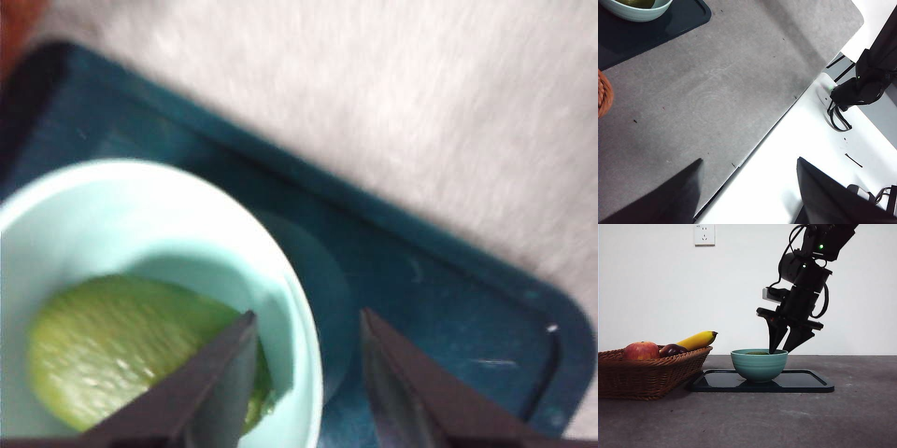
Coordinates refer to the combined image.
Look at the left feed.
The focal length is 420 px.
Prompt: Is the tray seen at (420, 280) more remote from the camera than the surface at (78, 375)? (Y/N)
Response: Y

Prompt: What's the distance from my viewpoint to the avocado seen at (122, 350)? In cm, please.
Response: 12.4 cm

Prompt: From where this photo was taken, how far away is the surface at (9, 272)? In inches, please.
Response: 5.5 in

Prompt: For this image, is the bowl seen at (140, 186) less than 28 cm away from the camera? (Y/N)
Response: Y

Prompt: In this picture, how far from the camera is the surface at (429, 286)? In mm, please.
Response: 161 mm

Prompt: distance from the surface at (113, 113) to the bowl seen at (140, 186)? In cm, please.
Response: 7.9 cm

